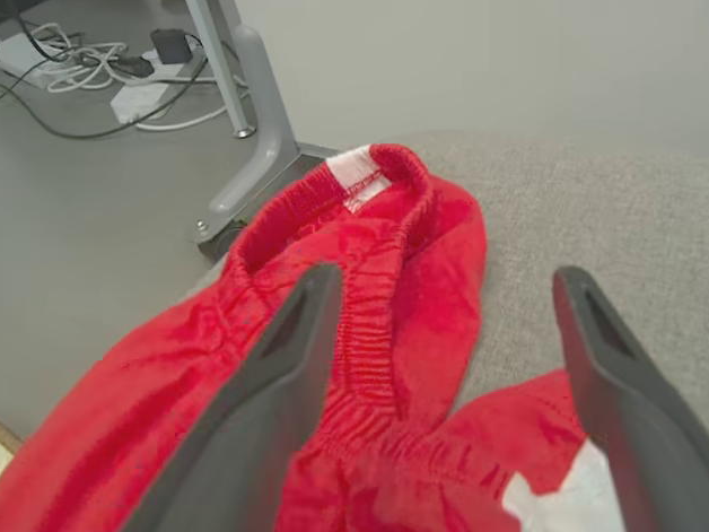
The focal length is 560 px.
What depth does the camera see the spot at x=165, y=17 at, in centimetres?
138.6 centimetres
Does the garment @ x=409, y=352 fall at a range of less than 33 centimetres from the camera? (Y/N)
Y
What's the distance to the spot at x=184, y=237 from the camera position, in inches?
34.0 inches
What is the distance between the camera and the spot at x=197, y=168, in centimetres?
97.7 centimetres
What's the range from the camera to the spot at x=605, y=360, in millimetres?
75 millimetres
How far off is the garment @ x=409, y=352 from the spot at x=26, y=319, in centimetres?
78.9 centimetres
